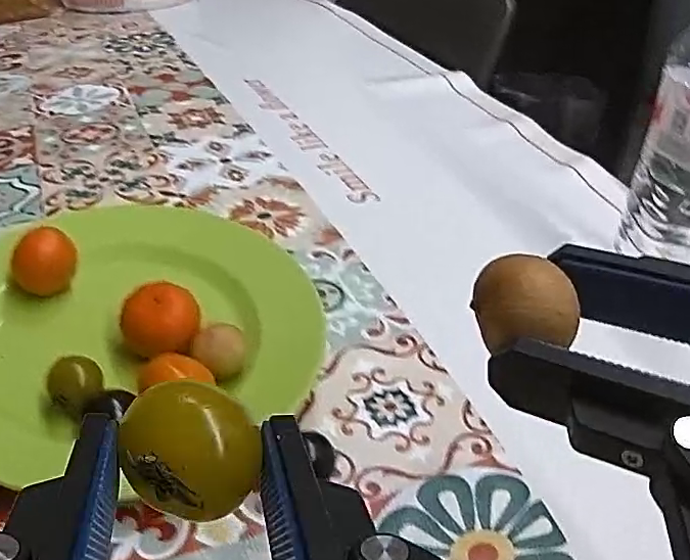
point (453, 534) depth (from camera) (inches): 10.3
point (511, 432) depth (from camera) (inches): 12.3
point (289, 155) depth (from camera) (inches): 20.6
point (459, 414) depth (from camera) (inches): 12.5
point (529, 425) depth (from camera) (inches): 12.4
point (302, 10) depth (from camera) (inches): 37.4
